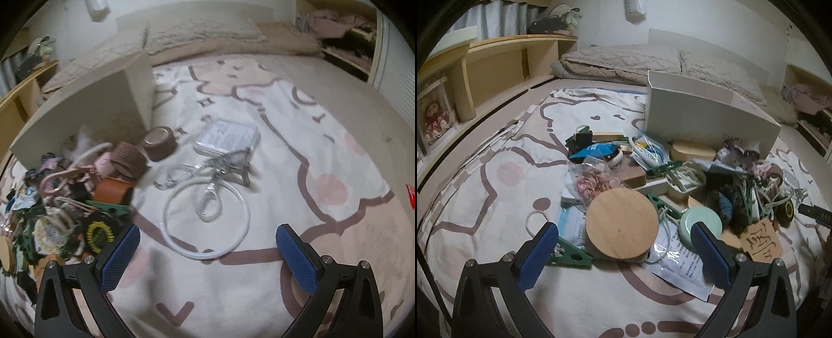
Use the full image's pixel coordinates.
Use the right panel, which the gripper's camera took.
(1) To pick up the round wooden lid near (x=622, y=224), how wide is it across? Round it. Reply in plain English.
Solution: 7 centimetres wide.
(2) Measure the white storage box near (x=707, y=114) to the mint green round tin near (x=698, y=214), straight line. Round it. Reply in plain English.
Solution: Just about 17 centimetres.
(3) Work out which of the white storage box near (x=707, y=114) and the green clip near (x=570, y=256) is closer to the camera. Reply in plain English.
Solution: It's the green clip.
